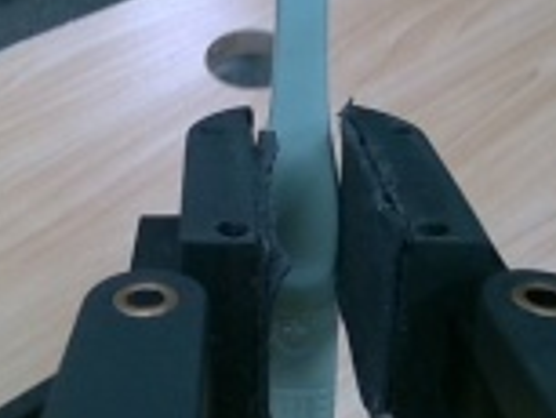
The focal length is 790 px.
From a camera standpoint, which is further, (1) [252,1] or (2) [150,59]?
(1) [252,1]

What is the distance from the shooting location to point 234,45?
1.385ft

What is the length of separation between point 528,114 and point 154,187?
0.614ft

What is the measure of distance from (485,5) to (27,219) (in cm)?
28.1

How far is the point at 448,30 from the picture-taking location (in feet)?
1.428

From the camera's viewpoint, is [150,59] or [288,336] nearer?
[288,336]

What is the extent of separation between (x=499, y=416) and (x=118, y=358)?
0.035 meters

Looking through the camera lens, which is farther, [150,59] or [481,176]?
[150,59]

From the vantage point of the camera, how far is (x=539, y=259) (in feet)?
1.112

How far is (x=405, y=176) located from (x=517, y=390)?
2.8cm

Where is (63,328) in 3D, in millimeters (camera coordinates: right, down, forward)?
(-84, 46, 307)

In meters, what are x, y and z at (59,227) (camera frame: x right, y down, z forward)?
(-0.095, 0.008, 0.338)

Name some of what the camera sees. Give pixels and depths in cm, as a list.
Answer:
- pale toothbrush [303,23]: 9.6 cm

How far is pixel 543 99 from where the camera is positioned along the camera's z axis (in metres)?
0.402

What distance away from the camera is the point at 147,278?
0.246 feet

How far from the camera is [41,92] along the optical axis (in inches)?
15.37

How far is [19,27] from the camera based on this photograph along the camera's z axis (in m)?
1.367

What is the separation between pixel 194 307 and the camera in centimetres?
7.1
